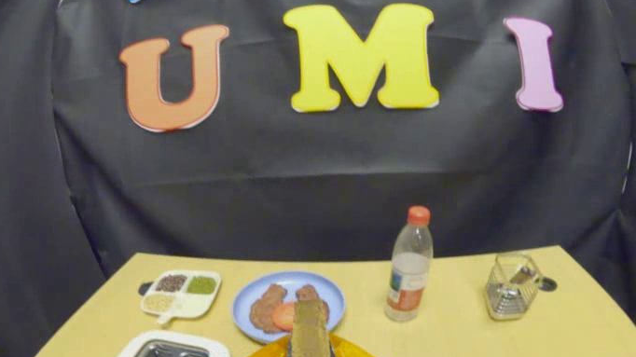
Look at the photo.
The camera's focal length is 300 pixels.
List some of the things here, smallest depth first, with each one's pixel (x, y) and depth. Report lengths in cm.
- plastic bottle: [412, 251]; 42.1 cm
- brown meat piece: [261, 311]; 49.7 cm
- white divided tray: [166, 305]; 50.7 cm
- blue plate: [327, 291]; 55.4 cm
- purple letter: [538, 91]; 58.3 cm
- yellow letter: [396, 42]; 60.3 cm
- orange letter: [145, 105]; 67.0 cm

